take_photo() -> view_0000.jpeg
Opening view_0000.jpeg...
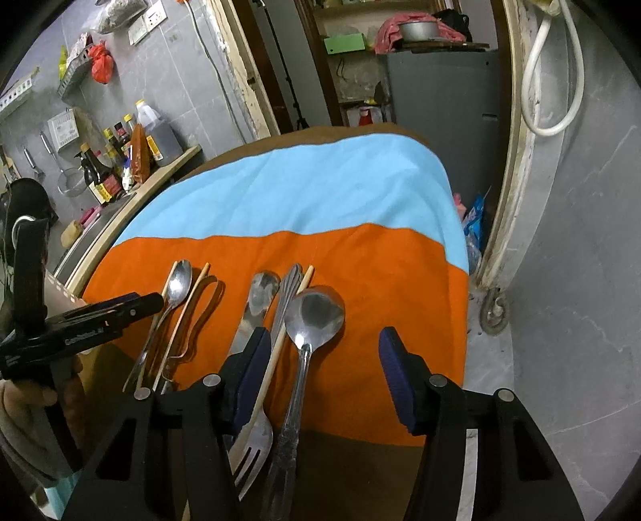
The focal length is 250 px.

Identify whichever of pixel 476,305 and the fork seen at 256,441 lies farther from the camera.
Pixel 476,305.
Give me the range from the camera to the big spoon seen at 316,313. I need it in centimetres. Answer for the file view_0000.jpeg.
14.2 cm.
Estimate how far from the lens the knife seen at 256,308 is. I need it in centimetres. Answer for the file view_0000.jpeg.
17.4 cm.
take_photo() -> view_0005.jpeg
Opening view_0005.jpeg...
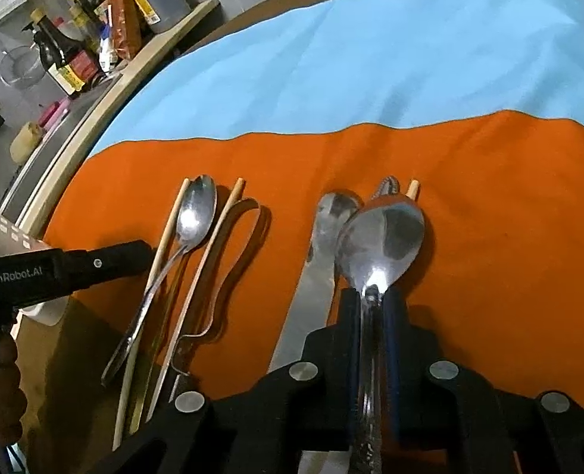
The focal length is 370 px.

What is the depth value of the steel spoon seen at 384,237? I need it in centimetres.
12.4 cm.
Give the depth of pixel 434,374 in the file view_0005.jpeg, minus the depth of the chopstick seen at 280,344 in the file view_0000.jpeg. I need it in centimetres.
-7.8 cm.
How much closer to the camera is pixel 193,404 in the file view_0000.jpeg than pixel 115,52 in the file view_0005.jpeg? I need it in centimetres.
63.9 cm.
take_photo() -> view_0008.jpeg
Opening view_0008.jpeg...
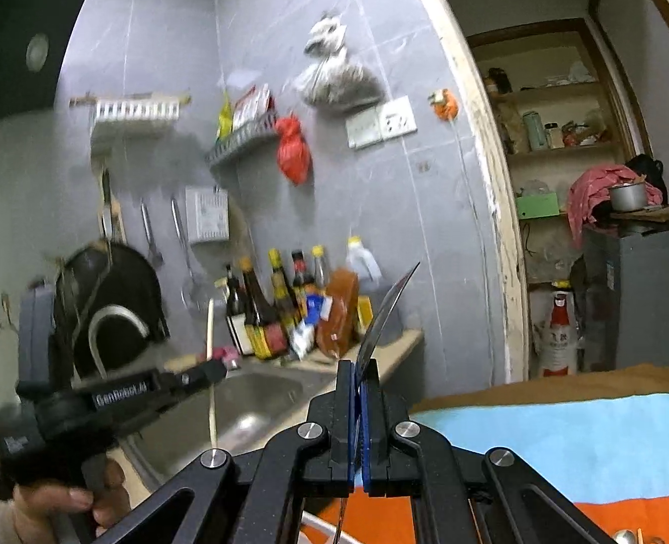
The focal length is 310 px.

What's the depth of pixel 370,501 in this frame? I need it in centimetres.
25.5 cm.
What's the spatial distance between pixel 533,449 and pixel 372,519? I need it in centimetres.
18.6 cm.
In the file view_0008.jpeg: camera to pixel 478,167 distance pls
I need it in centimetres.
56.3 cm.
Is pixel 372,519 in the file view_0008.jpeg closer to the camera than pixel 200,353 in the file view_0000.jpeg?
No.
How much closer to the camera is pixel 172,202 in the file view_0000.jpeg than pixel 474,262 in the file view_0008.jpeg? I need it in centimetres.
29.8 cm.
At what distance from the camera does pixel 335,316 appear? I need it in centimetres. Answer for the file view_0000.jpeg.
14.5 cm.
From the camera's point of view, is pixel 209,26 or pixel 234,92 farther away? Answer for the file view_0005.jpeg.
Pixel 209,26.
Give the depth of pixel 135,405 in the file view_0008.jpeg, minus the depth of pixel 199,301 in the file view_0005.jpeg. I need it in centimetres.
-6.6 cm.
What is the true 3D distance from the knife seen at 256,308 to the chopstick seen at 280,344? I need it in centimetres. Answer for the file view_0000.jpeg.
3.7 cm.
